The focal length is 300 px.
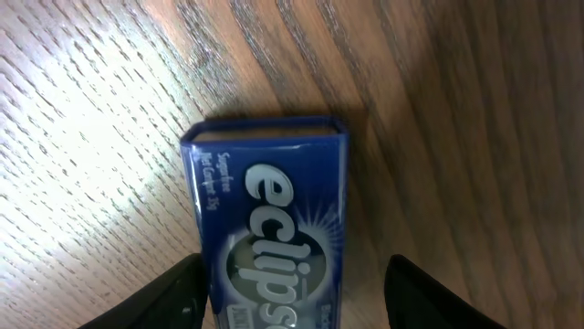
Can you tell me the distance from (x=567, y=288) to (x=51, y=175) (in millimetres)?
197

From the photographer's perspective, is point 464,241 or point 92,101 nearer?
point 92,101

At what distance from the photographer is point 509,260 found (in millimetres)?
115

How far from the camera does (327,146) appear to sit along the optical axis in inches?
2.67

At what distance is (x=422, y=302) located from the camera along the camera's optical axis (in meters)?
0.07

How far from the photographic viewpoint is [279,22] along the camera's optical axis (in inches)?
3.01

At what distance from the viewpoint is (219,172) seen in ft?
0.22

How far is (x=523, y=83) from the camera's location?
0.285 feet

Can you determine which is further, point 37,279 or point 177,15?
point 37,279

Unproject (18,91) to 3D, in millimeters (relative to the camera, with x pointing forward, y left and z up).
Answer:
(79, 74, 20)

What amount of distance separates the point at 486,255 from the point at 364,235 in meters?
0.05

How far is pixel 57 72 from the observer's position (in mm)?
78

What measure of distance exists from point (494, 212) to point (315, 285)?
2.81 inches

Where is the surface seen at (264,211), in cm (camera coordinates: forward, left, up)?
(7.3, 0.7, -1.1)

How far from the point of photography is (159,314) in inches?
2.58

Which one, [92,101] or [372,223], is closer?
[92,101]

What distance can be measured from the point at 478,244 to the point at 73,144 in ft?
0.46

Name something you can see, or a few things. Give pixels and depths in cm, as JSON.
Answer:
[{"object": "blue Eclipse gum pack", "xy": [269, 210], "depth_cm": 7.2}]
